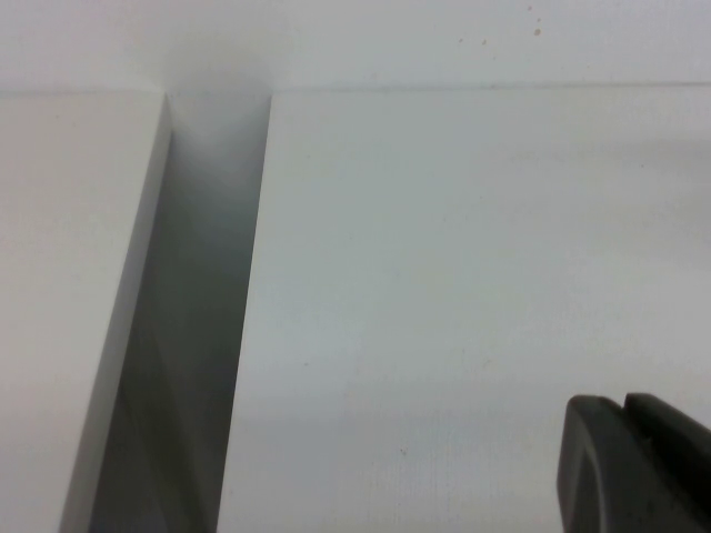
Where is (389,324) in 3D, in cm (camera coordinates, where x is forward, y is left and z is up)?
(36.2, -2.1, -2.7)

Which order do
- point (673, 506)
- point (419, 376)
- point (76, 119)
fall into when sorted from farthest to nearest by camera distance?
point (76, 119)
point (419, 376)
point (673, 506)

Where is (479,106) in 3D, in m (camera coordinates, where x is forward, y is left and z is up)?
(0.559, -0.106, 0.141)

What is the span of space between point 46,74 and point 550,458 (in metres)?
0.50

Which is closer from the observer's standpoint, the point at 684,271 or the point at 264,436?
the point at 264,436

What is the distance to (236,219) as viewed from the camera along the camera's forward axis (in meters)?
0.65

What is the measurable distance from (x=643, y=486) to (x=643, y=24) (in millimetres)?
554

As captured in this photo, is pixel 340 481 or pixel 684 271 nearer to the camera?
pixel 340 481

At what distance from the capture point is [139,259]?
43.7cm

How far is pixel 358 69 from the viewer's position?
0.56m

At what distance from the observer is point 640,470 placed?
0.09m

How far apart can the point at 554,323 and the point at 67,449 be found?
0.822 feet

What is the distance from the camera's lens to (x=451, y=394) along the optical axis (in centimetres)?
32.6

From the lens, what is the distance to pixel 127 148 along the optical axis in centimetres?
51.0

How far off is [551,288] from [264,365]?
0.556ft

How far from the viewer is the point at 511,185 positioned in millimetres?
467

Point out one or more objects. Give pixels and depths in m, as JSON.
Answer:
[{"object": "white table", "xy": [467, 245], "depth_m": 0.416}]

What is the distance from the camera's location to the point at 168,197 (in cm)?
63.3
